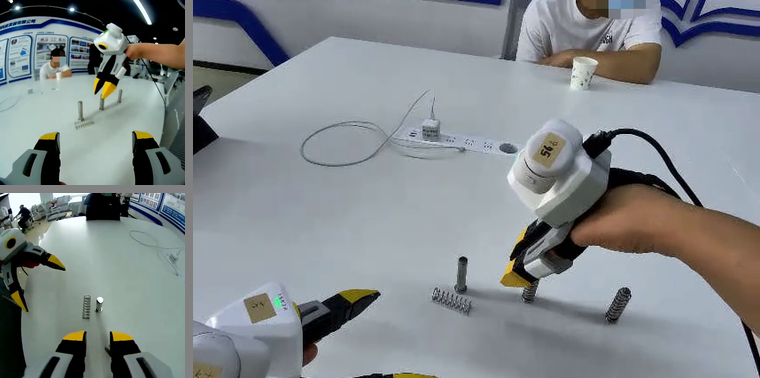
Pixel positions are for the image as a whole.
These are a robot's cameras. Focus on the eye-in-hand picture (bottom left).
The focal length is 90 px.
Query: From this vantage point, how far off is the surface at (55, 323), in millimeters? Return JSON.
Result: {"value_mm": 181}
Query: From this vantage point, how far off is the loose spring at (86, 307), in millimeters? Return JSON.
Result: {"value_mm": 201}
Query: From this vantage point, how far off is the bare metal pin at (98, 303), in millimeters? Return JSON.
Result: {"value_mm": 151}
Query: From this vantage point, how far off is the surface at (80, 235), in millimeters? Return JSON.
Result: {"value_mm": 361}
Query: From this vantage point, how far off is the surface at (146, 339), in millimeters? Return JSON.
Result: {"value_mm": 155}
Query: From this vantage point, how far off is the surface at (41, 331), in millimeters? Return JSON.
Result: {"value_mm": 170}
